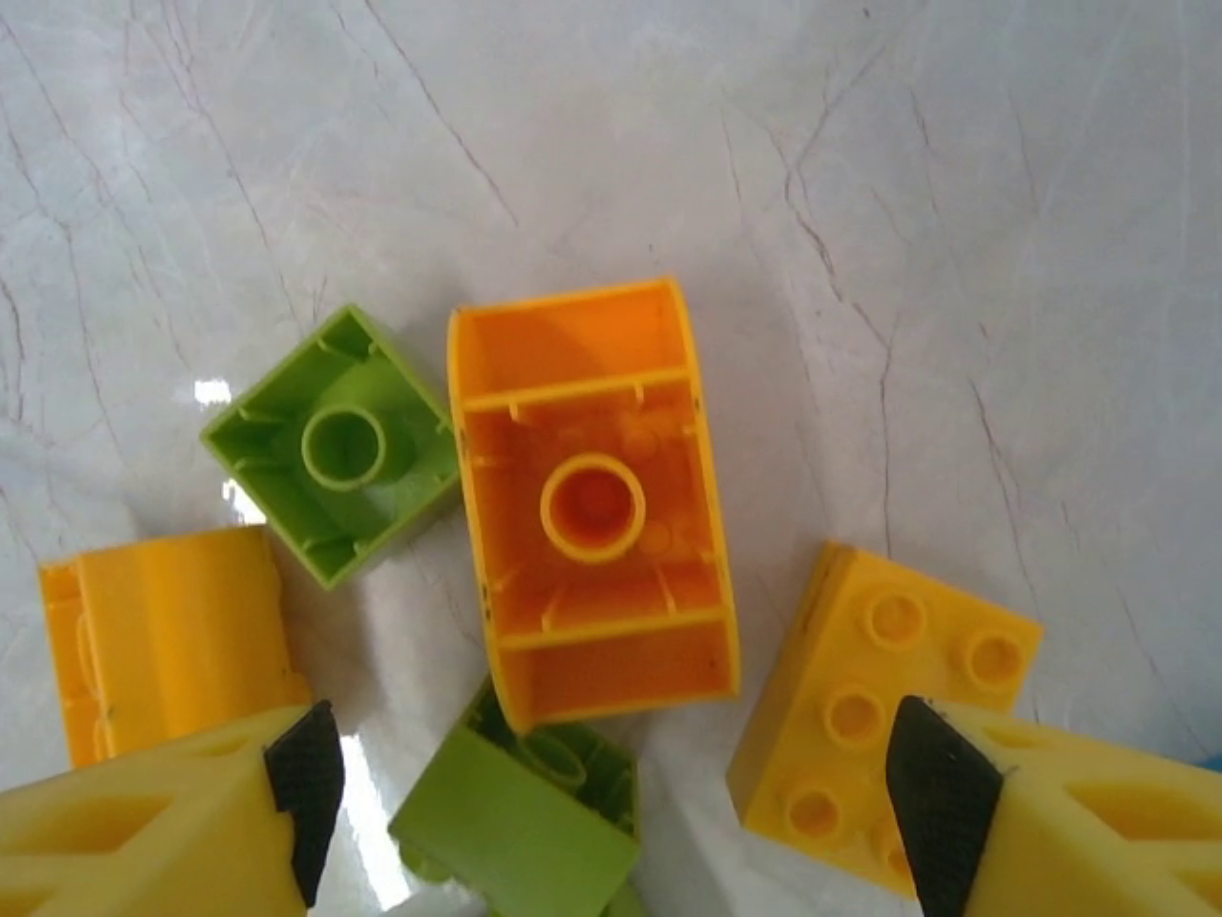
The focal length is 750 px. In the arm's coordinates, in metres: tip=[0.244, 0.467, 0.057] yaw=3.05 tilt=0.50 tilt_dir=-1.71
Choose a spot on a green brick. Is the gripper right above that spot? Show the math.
Green brick: at (520, 822)
Where the gripper would land: (610, 703)
Gap right in the picture ≈ -0.013 m
Gap up in the picture ≈ -0.015 m
Picture right, in the arm's axes = (cos(yaw), sin(yaw)) = (cos(3.05), sin(3.05)) = (-0.996, 0.091)
Picture up, in the arm's axes = (-sin(yaw), cos(yaw)) = (-0.091, -0.996)
Move = gap right * picture right + gap up * picture up = -0.013 * (-0.996, 0.091) + (-0.015) * (-0.091, -0.996) = (0.014, 0.014) m
Goal = tip + move = (0.244, 0.467) + (0.014, 0.014) = (0.258, 0.481) m
Length of the move = sqrt(0.014^2 + 0.014^2) = 0.01980 m
Lined up (within 0.02 m)? 0.01980 < 0.02, so yes
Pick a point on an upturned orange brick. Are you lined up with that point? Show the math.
Upturned orange brick: at (592, 507)
Where the gripper would land: (610, 703)
Gap right in the picture ≈ -0.003 m
Gap up in the picture ≈ 0.029 m
Picture right, in the arm's axes = (cos(yaw), sin(yaw)) = (cos(3.05), sin(3.05)) = (-0.996, 0.091)
Picture up, in the arm's axes = (-sin(yaw), cos(yaw)) = (-0.091, -0.996)
Move = gap right * picture right + gap up * picture up = -0.003 * (-0.996, 0.091) + 0.029 * (-0.091, -0.996) = (0.000, -0.029) m
Goal = tip + move = (0.244, 0.467) + (0.000, -0.029) = (0.244, 0.438) m
Length of the move = sqrt(0.000^2 + (-0.029)^2) = 0.029 m
Lined up (within 0.02 m)? 0.029 >= 0.02, so no
